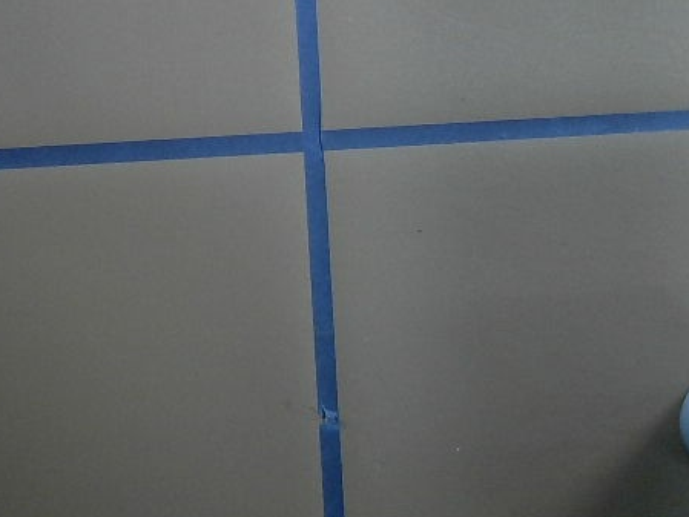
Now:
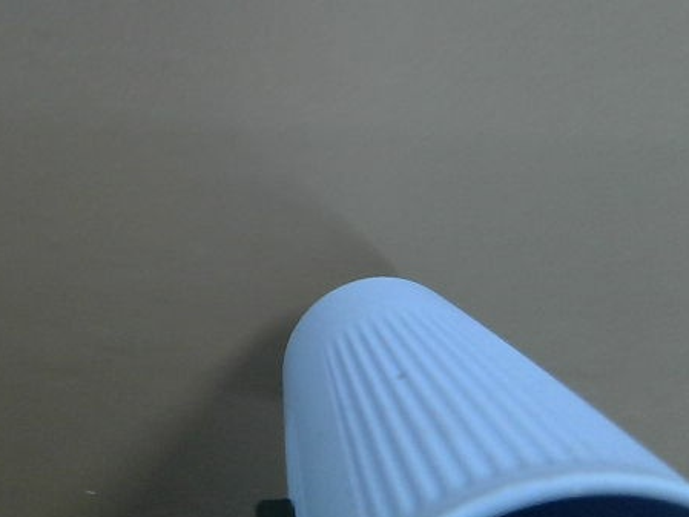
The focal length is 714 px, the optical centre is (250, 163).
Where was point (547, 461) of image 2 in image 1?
out of view
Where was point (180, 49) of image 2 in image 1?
[648, 243]
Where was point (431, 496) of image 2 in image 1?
out of view
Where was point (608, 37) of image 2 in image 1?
out of view
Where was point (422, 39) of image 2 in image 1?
out of view
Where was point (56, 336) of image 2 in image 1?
[587, 429]
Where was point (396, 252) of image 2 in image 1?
out of view
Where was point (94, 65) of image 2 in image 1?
[598, 258]
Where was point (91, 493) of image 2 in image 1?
out of view
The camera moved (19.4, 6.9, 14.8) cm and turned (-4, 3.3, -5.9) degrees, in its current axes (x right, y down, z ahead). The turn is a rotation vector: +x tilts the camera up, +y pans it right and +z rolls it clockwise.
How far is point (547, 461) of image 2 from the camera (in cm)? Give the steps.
In image 1: out of view, so can't triangulate
Depth by eye: about 12.7 cm
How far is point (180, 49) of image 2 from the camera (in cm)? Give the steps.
In image 1: (648, 243)
Lens distortion: small
With the camera's turn undone = (648, 243) rotated by (4, -3.3, 5.9) degrees = (586, 228)
Disparity in x = 586 - 180 = 406 px
Pixels from centre = 586 - 250 = 336 px
Depth = (focal length * move right - pixels from centre * move ahead) / disparity = (714 * 19.4 - 336 * 14.8) / 406 = (13851.6 - 4972.8) / 406 = 8878.8 / 406 = 21.9 cm
